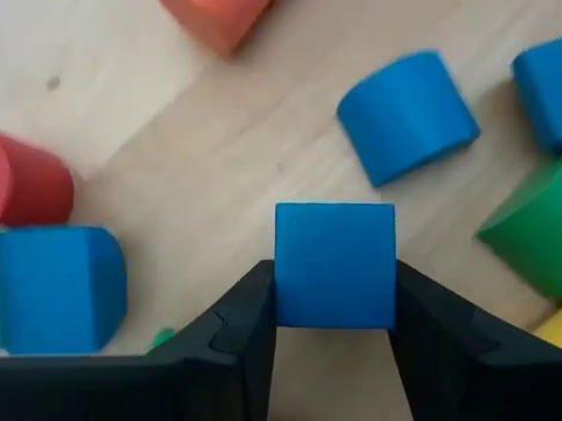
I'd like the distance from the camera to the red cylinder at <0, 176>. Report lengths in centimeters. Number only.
10.7
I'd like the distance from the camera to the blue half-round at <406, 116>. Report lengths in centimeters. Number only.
11.1
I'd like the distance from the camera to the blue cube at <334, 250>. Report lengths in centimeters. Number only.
9.2
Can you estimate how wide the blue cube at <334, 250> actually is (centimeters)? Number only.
2.9
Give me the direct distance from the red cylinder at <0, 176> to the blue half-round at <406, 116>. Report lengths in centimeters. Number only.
11.8
